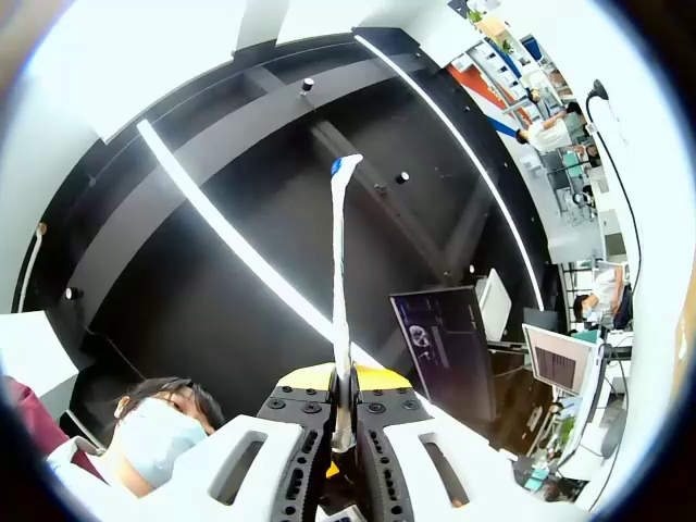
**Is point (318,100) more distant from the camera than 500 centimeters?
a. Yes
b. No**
b.

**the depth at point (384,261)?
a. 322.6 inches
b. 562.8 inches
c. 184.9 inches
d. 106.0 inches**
d.

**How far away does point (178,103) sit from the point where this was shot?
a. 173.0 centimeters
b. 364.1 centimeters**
a.

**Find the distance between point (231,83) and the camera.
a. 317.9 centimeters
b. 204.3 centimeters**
b.

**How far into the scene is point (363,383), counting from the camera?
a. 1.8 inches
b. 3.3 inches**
b.

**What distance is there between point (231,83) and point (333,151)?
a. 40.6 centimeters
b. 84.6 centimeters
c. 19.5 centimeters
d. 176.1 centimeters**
d.

